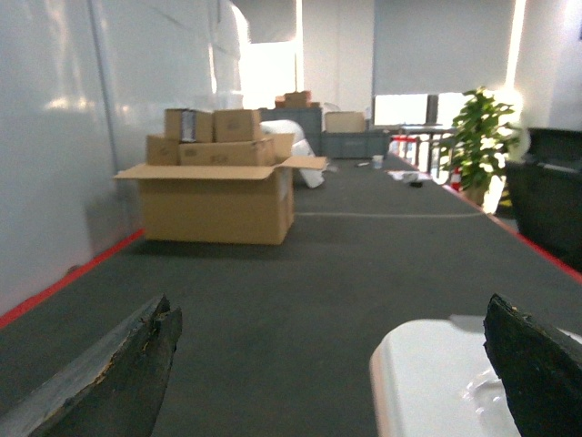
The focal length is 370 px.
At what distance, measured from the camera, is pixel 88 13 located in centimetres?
106.6

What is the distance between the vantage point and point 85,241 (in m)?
1.056

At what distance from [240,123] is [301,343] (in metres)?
0.709

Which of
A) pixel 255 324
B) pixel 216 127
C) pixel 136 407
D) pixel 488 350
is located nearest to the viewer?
pixel 136 407

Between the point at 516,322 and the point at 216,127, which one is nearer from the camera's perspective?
the point at 516,322

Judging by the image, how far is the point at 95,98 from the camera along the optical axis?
1095mm

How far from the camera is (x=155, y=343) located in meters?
0.086

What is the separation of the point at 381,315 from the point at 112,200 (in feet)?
3.006

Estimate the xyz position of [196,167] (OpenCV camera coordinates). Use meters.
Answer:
(-0.302, -0.179, 1.111)

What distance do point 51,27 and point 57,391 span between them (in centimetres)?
117.9

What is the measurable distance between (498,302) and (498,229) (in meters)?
1.316

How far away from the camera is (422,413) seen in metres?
0.302

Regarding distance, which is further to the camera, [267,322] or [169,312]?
[267,322]

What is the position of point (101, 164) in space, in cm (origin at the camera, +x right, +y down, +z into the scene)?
(-60.0, -19.3, 112.6)

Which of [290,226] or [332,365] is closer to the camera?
[332,365]

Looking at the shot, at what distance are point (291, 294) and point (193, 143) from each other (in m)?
0.612

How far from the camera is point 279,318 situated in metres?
0.752

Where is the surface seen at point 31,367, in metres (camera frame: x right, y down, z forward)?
(-0.452, 0.241, 0.624)

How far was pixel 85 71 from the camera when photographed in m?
1.050

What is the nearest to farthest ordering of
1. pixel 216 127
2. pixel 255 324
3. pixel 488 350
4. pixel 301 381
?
pixel 488 350
pixel 301 381
pixel 255 324
pixel 216 127

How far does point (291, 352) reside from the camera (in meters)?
0.642

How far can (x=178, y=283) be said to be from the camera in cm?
91.1

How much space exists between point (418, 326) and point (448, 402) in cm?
10.7
